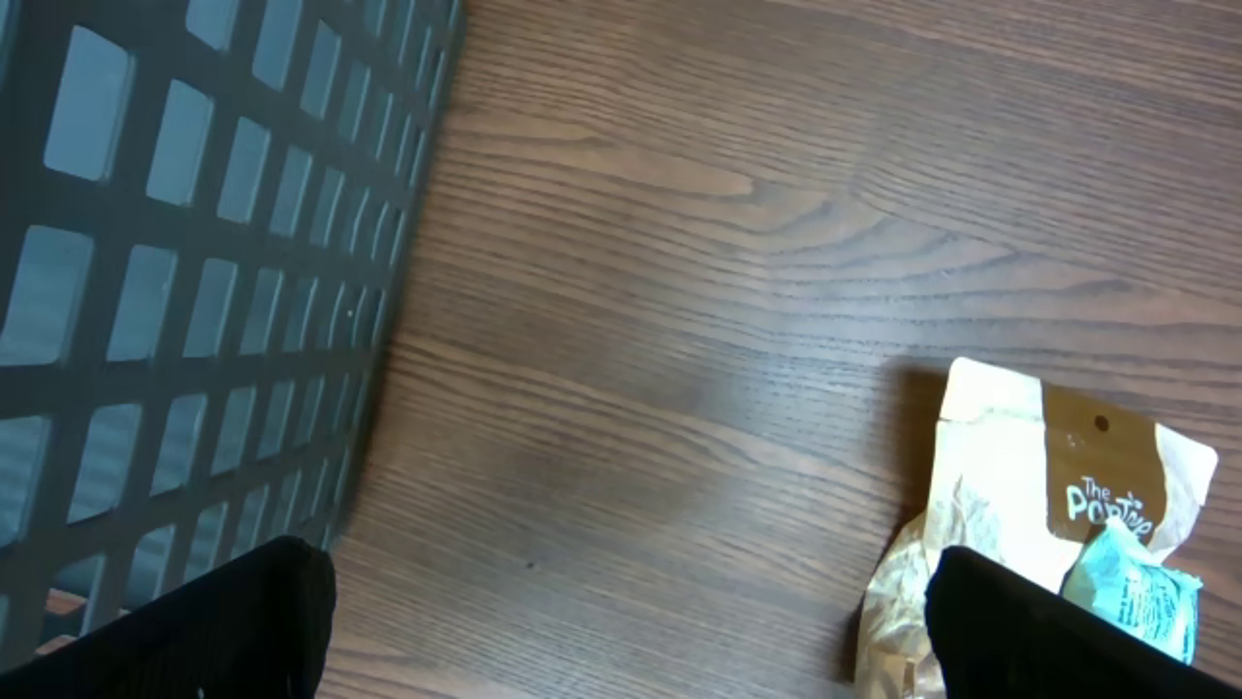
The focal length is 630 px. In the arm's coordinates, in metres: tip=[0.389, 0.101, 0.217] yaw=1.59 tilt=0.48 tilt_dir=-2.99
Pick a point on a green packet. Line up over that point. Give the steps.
Green packet: at (1136, 593)
Going straight down, the gripper lands at: (651, 426)
Error right in the image ≈ 0.185 m
Error up in the image ≈ -0.054 m
Image right, in the arm's axes = (cos(yaw), sin(yaw)) = (cos(1.59), sin(1.59)) = (-0.019, 1.000)
Image up, in the arm's axes = (-sin(yaw), cos(yaw)) = (-1.000, -0.019)
Move = error right · image right + error up · image up = 0.185 · (-0.019, 1.000) + (-0.054) · (-1.000, -0.019) = (0.050, 0.186) m
Target = tip + move = (0.389, 0.101) + (0.050, 0.186) = (0.439, 0.287) m
Length of the move = √(0.050² + 0.186²) = 0.193 m
Lined up already (within 0.02 m)? 0.193 ≥ 0.02, so no
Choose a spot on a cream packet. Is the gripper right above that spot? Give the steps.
Cream packet: at (1054, 463)
Going straight down, the gripper lands at: (651, 426)
Error right in the image ≈ 0.166 m
Error up in the image ≈ -0.007 m
Image right, in the arm's axes = (cos(yaw), sin(yaw)) = (cos(1.59), sin(1.59)) = (-0.019, 1.000)
Image up, in the arm's axes = (-sin(yaw), cos(yaw)) = (-1.000, -0.019)
Move = error right · image right + error up · image up = 0.166 · (-0.019, 1.000) + (-0.007) · (-1.000, -0.019) = (0.004, 0.166) m
Target = tip + move = (0.389, 0.101) + (0.004, 0.166) = (0.393, 0.267) m
Length of the move = √(0.004² + 0.166²) = 0.166 m
Lined up (within 0.02 m)? 0.166 ≥ 0.02, so no
